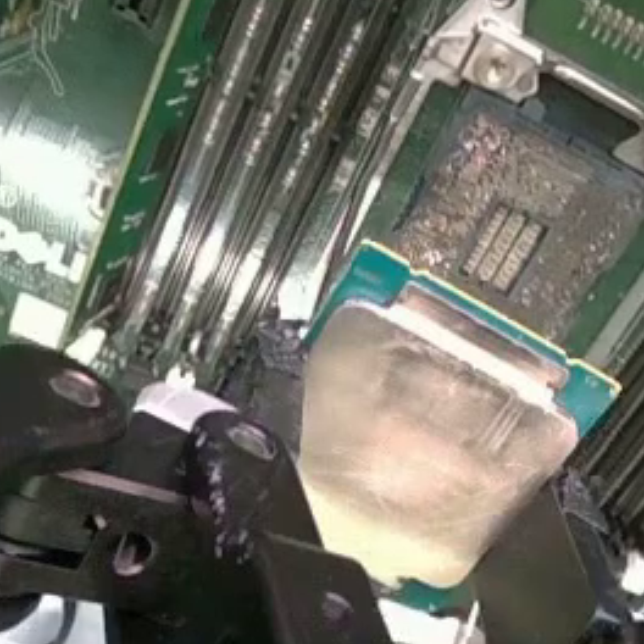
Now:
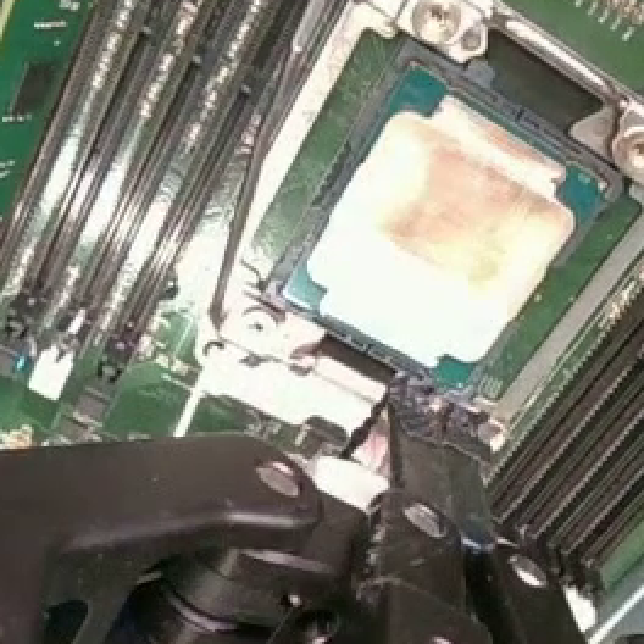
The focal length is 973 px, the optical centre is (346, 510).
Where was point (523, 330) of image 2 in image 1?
[579, 325]
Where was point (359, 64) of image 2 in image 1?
[430, 110]
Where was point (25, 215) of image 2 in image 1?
[149, 255]
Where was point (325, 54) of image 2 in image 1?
[401, 104]
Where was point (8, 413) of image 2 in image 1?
hidden
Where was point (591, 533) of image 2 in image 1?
out of view
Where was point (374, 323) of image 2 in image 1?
hidden
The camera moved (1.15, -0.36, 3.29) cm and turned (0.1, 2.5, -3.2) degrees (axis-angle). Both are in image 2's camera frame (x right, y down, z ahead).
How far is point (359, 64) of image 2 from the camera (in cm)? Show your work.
Match in image 1: (430, 110)
Lens distortion: small
Corrected for the turn = (430, 110) rotated by (-0.1, -2.5, 3.2) degrees = (409, 117)
Disparity in y = 117 - 64 = 53 px
Pixels from centre = 117 - 510 = -393 px
Depth = (focal length × move down - pixels from centre × move ahead) / disparity = (973 × (-0.36) - (-393) × 3.29) / 53 = (-350.28 - (-1292.97)) / 53 = 942.69 / 53 = 17.8 cm
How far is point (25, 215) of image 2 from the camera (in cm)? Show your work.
Match in image 1: (149, 255)
Lens distortion: small
Corrected for the turn = (149, 255) rotated by (-0.1, -2.5, 3.2) degrees = (119, 243)
Disparity in x = 119 - 25 = 94 px
Pixels from centre = 119 - 346 = -227 px
Depth = (focal length × move right - pixels from centre × move ahead) / disparity = (973 × 1.15 - (-227) × 3.29) / 94 = (1118.95 - (-746.83)) / 94 = 1865.78 / 94 = 19.8 cm
